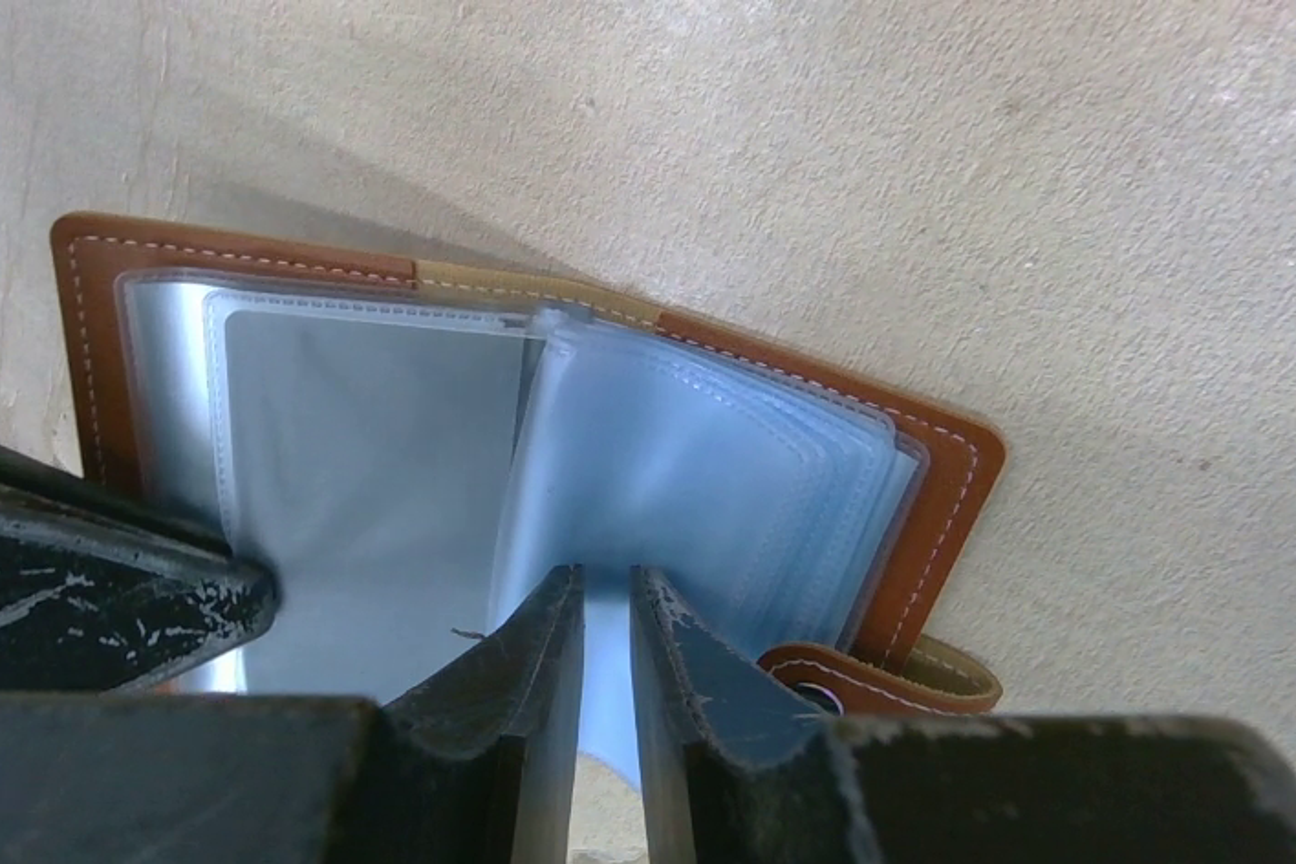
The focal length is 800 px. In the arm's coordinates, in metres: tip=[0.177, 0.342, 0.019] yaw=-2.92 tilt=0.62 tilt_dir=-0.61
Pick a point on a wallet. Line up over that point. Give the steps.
Wallet: pixel (440, 429)
Going straight down, the gripper lands at: (606, 587)
Gap right in the image: about -0.028 m
Gap up in the image: about 0.031 m
Image right, in the arm's axes = (cos(yaw), sin(yaw)) = (cos(-2.92), sin(-2.92)) = (-0.976, -0.220)
Image up, in the arm's axes = (-sin(yaw), cos(yaw)) = (0.220, -0.976)
Move = gap right * image right + gap up * image up = -0.028 * (-0.976, -0.220) + 0.031 * (0.220, -0.976) = (0.034, -0.024) m
Goal = tip + move = (0.177, 0.342) + (0.034, -0.024) = (0.211, 0.318) m
Distance to move = sqrt(0.034^2 + (-0.024)^2) = 0.042 m
Lined up before moving (within 0.02 m)? 0.042 >= 0.02, so no
